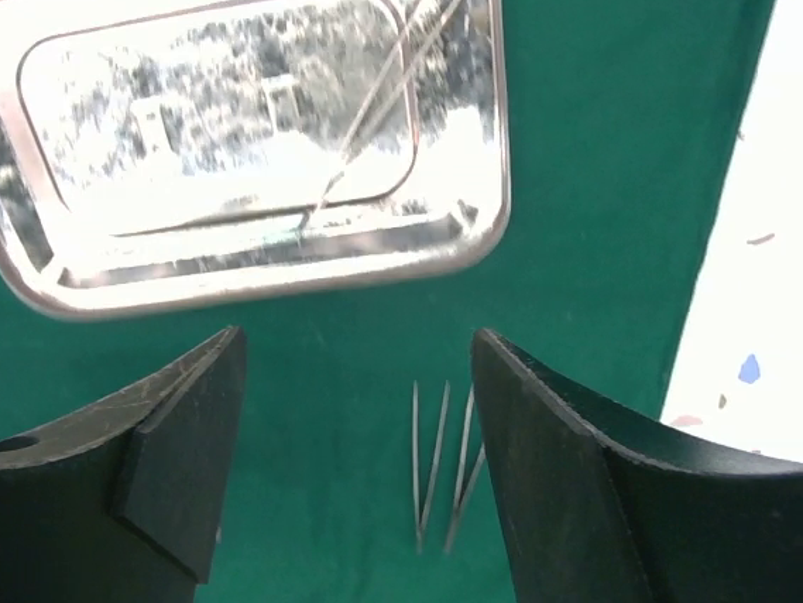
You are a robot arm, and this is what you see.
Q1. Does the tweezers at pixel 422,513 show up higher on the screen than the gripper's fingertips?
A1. No.

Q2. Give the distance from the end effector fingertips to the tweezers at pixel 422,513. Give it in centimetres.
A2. I estimate 24.1 cm.

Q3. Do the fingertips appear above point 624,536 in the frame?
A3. Yes.

